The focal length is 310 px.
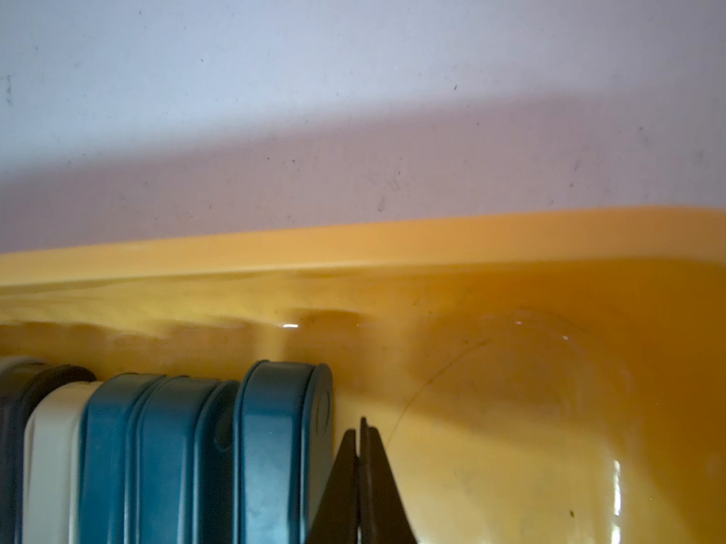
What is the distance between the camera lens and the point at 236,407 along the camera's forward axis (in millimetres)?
104

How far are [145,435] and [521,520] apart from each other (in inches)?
5.63

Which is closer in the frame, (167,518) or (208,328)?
(167,518)

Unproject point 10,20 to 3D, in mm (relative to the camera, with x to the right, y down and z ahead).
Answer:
(-199, -133, 175)

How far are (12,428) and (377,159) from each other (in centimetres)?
18.0

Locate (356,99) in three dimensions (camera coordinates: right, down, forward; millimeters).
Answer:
(-3, -69, 130)

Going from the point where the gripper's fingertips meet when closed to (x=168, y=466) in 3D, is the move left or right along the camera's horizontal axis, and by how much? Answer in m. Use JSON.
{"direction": "left", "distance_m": 0.072}

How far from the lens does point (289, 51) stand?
0.138 metres

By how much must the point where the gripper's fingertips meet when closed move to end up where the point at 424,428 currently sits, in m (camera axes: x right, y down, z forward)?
(0.022, 0.008, 0.027)

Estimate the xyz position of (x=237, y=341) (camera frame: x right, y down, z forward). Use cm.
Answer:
(-5.7, 2.9, 14.0)

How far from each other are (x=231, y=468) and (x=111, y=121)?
16.7 centimetres

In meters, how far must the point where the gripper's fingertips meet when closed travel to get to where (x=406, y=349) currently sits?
0.039

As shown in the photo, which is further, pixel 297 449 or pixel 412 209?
pixel 412 209

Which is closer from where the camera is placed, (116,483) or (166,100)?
(116,483)

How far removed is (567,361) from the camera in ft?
0.366

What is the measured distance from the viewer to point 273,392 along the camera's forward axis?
10.3cm

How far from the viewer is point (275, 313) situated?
0.136 meters

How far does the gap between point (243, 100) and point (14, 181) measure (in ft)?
0.463

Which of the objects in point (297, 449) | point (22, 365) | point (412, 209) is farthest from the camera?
point (22, 365)

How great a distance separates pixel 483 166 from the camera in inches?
4.68

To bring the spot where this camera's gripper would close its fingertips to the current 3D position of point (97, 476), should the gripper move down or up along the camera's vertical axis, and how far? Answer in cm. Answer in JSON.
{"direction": "down", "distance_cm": 2.2}

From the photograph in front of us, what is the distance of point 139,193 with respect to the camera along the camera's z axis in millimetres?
152

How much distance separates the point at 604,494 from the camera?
10.8 cm

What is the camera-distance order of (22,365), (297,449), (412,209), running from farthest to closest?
(22,365) > (412,209) > (297,449)

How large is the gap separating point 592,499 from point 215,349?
16.1cm

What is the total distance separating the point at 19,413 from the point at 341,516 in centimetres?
15.0

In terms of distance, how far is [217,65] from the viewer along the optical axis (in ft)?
0.477
